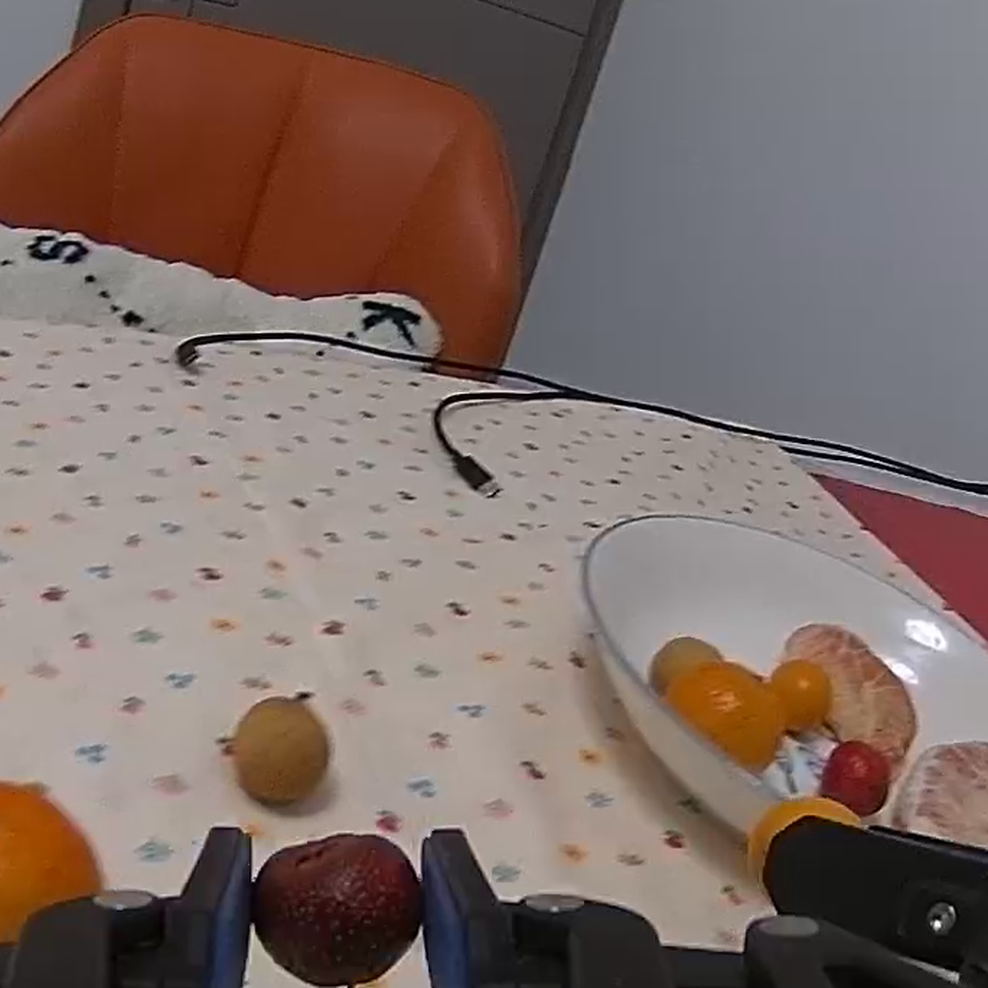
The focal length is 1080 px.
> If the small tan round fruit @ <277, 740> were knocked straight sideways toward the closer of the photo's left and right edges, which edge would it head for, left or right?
left
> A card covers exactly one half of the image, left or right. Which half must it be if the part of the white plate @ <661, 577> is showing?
left
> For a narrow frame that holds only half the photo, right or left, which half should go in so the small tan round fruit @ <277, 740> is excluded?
right
